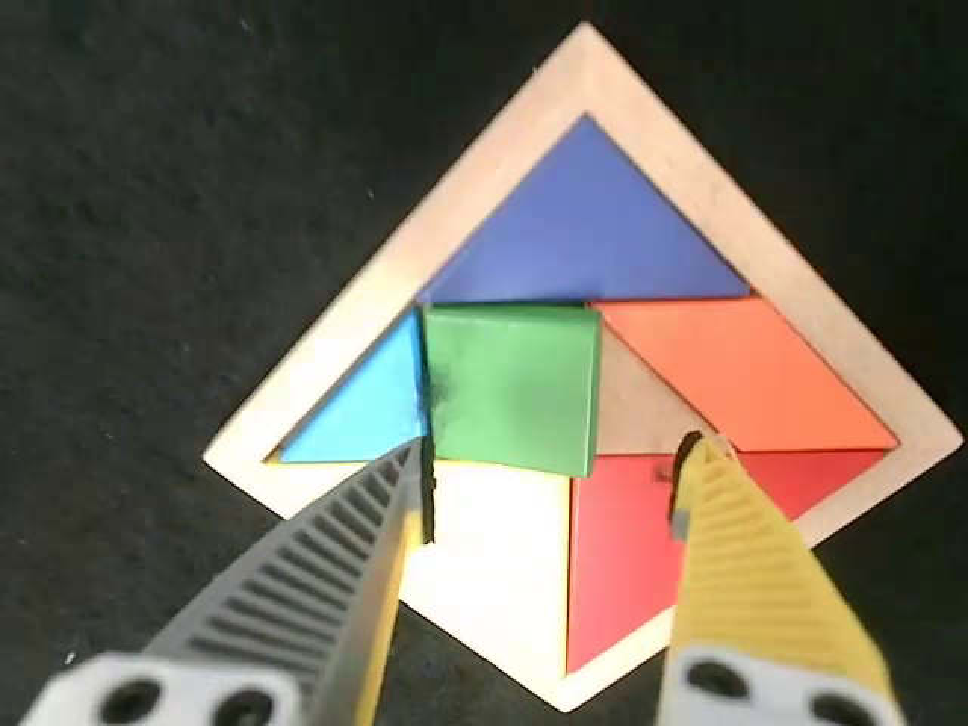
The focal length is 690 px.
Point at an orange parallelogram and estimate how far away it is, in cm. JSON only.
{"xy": [741, 369], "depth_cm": 14.0}
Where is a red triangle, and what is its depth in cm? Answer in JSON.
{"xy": [636, 551], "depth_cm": 16.3}
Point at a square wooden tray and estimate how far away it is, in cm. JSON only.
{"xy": [690, 168], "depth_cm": 12.6}
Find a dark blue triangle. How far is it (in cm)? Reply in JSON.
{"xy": [592, 229], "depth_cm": 13.2}
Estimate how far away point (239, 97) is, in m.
0.130
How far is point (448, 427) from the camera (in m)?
0.147
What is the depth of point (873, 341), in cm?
13.9
